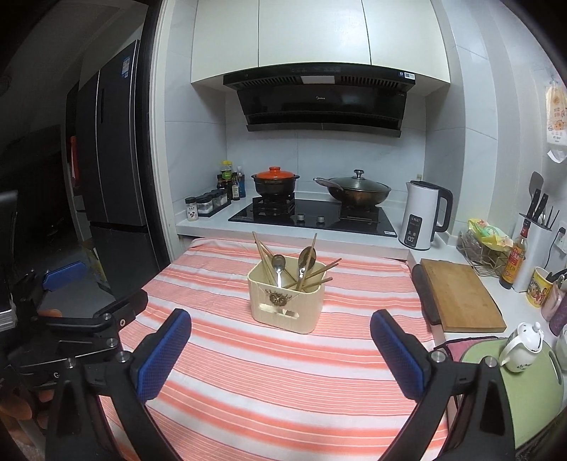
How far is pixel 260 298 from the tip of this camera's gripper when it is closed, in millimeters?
352

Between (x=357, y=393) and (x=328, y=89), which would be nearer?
(x=357, y=393)

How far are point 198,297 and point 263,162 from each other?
100.5cm

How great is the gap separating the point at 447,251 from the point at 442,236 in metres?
0.131

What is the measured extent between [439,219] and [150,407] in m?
1.020

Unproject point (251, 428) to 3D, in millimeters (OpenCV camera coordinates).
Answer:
(-48, 307, 267)

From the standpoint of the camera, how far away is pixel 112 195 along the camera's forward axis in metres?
0.974

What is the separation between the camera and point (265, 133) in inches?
48.44

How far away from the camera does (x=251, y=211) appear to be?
1.091 meters

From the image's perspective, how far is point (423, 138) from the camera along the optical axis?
0.963 meters

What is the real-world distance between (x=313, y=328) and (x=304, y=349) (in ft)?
0.197

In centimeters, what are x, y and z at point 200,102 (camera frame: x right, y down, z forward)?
(-43.8, -78.3, 95.4)

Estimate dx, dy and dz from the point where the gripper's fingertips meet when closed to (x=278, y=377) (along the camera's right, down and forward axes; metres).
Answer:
(-0.004, 0.220, 0.237)

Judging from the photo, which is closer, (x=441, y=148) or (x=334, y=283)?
(x=334, y=283)

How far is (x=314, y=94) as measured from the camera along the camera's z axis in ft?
2.942

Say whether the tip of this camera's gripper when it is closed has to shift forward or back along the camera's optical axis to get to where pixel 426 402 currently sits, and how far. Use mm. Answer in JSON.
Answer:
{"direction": "back", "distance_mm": 82}

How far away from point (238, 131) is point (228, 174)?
310 mm

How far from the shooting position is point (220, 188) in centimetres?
121.8

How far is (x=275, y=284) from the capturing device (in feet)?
1.785

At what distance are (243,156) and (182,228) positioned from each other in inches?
26.04

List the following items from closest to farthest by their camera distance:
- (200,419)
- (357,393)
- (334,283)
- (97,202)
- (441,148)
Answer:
(200,419)
(357,393)
(334,283)
(441,148)
(97,202)

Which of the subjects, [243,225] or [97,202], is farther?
[97,202]

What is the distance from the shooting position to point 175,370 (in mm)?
363

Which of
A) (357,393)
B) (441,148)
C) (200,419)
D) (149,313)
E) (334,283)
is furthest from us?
(441,148)

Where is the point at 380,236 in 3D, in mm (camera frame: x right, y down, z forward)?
(406, -35, 816)

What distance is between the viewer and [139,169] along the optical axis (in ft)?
2.660

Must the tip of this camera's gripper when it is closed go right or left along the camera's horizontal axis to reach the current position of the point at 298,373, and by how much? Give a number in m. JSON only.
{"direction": "right", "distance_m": 0.037}
